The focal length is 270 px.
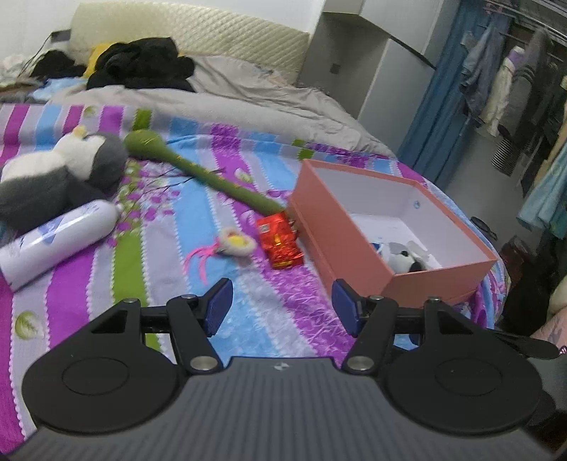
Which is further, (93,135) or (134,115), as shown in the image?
(134,115)

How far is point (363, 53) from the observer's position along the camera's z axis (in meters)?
1.851

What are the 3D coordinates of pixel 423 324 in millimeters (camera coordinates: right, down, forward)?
(47, 34, 76)

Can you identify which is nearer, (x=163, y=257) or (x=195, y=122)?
(x=163, y=257)

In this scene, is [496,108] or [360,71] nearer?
[496,108]

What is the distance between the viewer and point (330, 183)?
561 mm

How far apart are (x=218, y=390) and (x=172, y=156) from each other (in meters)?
0.592

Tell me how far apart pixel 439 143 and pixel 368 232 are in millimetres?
2099

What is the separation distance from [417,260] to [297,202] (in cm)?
25.8

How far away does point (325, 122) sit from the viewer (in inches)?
40.11

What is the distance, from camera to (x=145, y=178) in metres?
0.497

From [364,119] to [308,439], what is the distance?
2.318 meters

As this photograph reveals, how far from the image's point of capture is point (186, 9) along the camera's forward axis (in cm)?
133.2

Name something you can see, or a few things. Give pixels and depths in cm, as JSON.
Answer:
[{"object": "red packet", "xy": [280, 241], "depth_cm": 44.9}, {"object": "grey penguin plush", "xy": [60, 170], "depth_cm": 31.6}, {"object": "orange box", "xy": [439, 280], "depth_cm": 33.0}, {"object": "green stick toy", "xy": [198, 170], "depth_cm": 54.5}, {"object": "striped bedspread", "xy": [170, 255], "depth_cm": 37.1}, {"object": "black-and-white plush", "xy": [404, 261], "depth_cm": 42.1}]

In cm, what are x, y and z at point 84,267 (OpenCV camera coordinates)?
(-28.5, 6.4, 30.0)

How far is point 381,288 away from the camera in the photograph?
0.297 metres

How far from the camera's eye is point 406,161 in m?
2.451

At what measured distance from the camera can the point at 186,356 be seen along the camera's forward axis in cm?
6.1
